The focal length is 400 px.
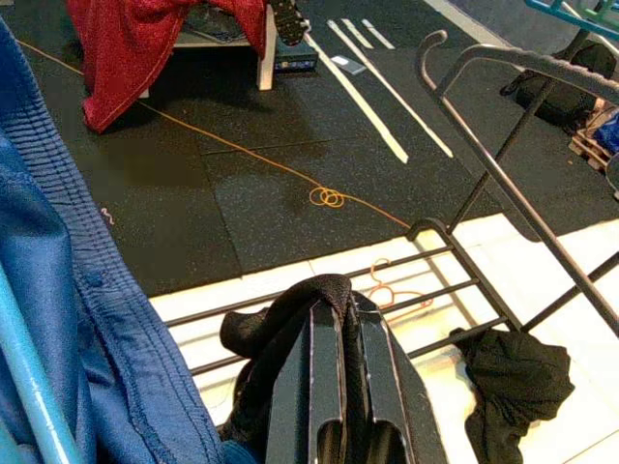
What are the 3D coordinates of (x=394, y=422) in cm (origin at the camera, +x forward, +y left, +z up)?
(6.8, -1.4, -3.3)

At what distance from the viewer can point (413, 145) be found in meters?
1.397

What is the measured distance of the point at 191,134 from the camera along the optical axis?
1.221 metres

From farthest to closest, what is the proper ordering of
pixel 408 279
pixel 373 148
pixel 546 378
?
pixel 373 148, pixel 408 279, pixel 546 378

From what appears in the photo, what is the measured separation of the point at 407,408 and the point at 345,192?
1.120 m

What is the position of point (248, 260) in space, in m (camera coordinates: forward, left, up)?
(0.971, 0.160, -0.071)

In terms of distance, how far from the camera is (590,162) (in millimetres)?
1552

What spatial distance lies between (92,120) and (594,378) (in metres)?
1.486

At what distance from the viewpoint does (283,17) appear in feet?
3.361

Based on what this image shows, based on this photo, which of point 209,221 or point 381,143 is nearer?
point 209,221

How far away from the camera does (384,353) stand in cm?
8.2

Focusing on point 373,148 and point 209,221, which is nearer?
point 209,221

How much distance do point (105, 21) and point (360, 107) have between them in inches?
33.90

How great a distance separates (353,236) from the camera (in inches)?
42.41

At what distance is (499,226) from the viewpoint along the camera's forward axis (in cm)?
123.2

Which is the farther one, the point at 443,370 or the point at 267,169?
the point at 267,169

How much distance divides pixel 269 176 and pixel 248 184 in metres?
0.072

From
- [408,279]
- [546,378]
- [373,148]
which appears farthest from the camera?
[373,148]

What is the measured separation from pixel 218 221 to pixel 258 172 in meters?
0.223

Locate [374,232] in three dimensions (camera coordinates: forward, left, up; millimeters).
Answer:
(1102, -173, -2)

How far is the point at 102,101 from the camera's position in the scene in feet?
3.604

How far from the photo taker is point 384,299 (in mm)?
959

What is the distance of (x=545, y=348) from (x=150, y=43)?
1.173 metres
